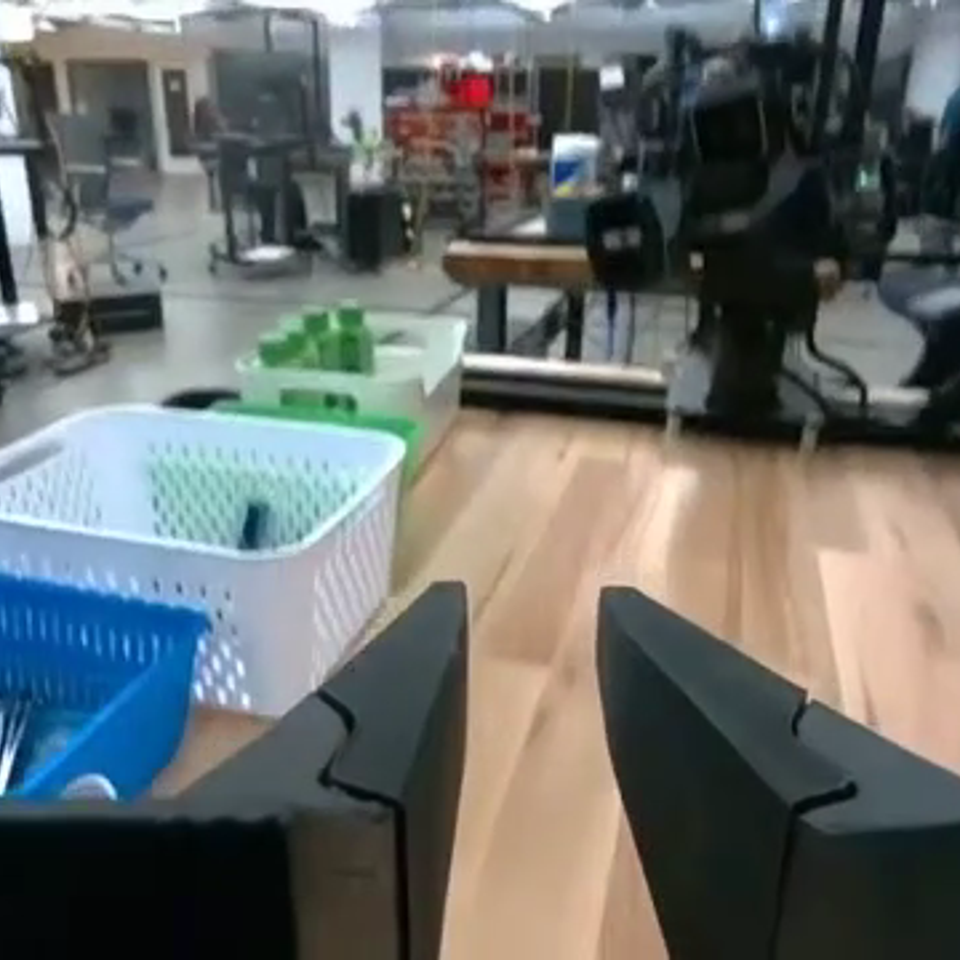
The separation between the fingertips and the white basket located at (97, 508) measures 0.45 m.
